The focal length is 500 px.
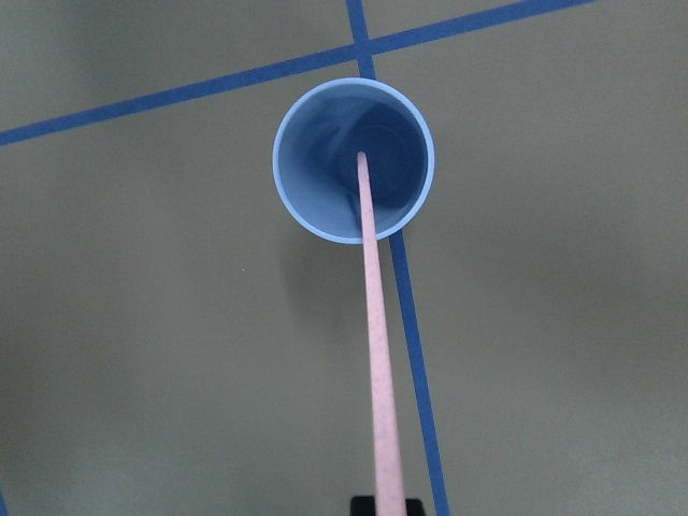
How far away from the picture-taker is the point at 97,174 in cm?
38.0

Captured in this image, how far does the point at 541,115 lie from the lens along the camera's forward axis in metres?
0.322

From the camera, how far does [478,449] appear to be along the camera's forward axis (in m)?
0.374

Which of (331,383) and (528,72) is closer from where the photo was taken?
(528,72)

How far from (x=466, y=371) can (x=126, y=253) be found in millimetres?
275

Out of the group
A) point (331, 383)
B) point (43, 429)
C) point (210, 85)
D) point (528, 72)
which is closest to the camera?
point (528, 72)

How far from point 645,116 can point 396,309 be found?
20.4 centimetres

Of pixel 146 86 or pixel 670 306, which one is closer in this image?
pixel 670 306

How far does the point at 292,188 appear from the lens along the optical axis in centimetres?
26.4

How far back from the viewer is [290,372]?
0.386 meters

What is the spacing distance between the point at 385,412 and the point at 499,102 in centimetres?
25.2

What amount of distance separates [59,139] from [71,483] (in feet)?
0.985

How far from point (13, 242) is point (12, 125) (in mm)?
93

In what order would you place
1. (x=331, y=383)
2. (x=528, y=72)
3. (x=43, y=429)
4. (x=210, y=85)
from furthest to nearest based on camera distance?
(x=43, y=429) > (x=331, y=383) > (x=210, y=85) > (x=528, y=72)

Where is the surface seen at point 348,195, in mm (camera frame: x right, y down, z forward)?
(2, -42, 341)

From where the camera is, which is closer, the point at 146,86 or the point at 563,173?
the point at 563,173

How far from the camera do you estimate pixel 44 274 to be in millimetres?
404

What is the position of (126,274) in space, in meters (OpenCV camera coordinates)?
(-0.173, 0.014, 0.392)

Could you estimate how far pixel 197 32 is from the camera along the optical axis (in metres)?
0.347

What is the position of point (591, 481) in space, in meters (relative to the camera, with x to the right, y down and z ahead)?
(0.181, 0.165, 0.364)

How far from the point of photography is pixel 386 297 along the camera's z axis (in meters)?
0.363

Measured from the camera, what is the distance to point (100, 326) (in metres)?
0.405

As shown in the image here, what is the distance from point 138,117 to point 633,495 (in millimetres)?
457
